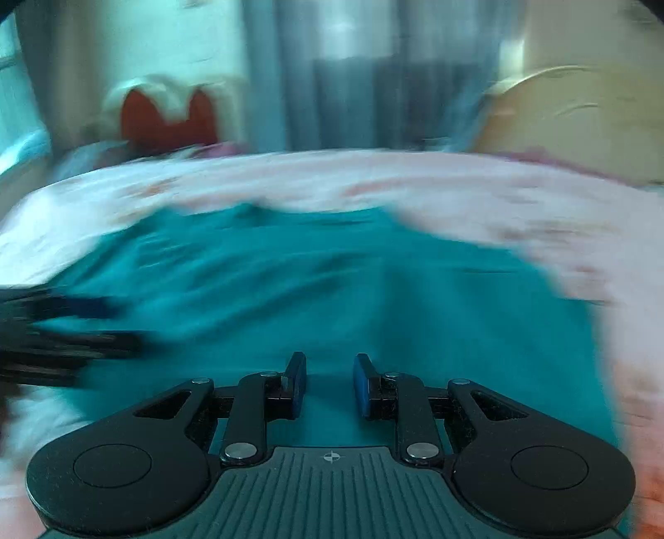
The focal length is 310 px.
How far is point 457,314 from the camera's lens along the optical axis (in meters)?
0.21

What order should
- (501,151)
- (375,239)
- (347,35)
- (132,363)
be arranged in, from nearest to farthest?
(132,363), (375,239), (347,35), (501,151)

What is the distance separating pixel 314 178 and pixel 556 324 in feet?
1.20

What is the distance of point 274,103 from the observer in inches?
53.26

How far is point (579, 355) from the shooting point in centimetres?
17.4

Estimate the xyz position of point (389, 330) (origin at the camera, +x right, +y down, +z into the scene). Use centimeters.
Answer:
(3.9, 2.9, 20.7)

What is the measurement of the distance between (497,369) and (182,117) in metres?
1.98

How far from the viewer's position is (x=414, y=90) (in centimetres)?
121.0

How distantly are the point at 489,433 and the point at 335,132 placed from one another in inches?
63.04

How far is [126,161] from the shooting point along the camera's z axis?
1.52m

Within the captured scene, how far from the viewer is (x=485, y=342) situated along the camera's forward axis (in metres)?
0.19

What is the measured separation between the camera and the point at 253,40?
114.0 centimetres

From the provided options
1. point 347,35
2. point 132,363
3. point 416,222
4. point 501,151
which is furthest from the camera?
point 501,151

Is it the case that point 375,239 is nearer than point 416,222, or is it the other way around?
point 375,239

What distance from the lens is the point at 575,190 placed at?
1.296 feet

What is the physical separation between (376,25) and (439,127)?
593 millimetres

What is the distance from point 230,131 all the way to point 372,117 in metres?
0.81

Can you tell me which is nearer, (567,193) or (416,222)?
(416,222)

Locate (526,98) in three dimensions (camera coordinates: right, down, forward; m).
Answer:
(0.938, -0.918, 1.078)

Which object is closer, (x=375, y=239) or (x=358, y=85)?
(x=375, y=239)

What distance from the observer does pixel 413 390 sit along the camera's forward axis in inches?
3.45

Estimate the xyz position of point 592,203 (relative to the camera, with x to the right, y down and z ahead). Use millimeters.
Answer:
(429, -139, 363)

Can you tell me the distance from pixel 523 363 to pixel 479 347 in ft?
0.11
